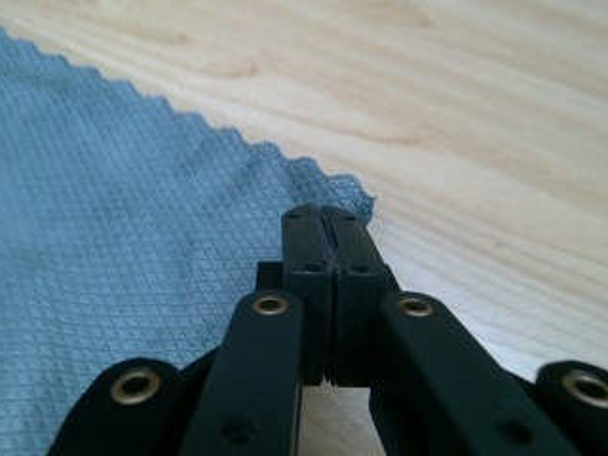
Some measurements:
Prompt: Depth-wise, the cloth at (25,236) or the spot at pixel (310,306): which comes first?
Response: the spot at pixel (310,306)

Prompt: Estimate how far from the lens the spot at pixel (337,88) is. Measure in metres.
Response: about 0.153m

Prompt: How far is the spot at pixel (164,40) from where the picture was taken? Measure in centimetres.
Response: about 16.0cm

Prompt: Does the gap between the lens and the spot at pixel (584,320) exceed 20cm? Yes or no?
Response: no

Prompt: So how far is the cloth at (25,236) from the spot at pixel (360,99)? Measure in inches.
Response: about 4.5in

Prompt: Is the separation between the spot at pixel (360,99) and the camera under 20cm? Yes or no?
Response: yes

